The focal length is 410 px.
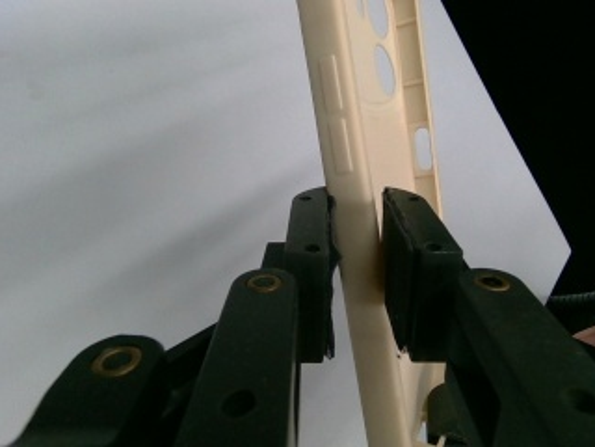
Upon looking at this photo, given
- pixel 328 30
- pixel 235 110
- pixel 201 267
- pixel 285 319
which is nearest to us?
pixel 285 319

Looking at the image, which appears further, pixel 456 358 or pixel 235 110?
pixel 235 110

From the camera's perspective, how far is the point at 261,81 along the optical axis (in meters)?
0.270

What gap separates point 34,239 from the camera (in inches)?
7.15

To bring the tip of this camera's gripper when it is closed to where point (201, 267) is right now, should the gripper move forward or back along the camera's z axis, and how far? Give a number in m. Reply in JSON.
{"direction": "forward", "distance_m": 0.110}

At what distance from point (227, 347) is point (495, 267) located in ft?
1.226

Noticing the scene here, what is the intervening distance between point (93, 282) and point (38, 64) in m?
0.106

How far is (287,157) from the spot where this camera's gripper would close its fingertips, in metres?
0.166

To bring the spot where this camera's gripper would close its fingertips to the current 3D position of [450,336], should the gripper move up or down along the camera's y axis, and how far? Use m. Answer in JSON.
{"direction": "down", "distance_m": 0.020}

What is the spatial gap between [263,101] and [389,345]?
202 millimetres

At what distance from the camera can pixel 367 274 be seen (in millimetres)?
105

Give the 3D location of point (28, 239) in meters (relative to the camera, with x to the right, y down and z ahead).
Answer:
(-0.114, 0.007, 0.181)

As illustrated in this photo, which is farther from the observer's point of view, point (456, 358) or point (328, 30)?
point (328, 30)

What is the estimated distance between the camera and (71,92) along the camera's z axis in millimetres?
204

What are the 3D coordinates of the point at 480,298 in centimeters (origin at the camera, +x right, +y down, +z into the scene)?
(3.1, 1.3, 6.7)

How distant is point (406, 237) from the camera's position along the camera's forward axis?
8.5 centimetres

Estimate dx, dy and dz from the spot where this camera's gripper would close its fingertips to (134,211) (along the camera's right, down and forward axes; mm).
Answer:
(-99, -8, 97)

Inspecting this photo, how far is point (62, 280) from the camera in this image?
0.604 ft

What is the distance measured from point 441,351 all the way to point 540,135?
0.692 meters

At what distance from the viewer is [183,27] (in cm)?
24.6

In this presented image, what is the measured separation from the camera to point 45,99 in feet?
0.645

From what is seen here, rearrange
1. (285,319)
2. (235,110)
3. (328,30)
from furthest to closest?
(235,110), (328,30), (285,319)

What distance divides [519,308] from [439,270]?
0.054ft

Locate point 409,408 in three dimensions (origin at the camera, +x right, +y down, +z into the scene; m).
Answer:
(0.034, 0.056, 0.119)

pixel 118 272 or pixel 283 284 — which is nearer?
pixel 283 284

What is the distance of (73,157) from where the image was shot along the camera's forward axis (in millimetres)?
198
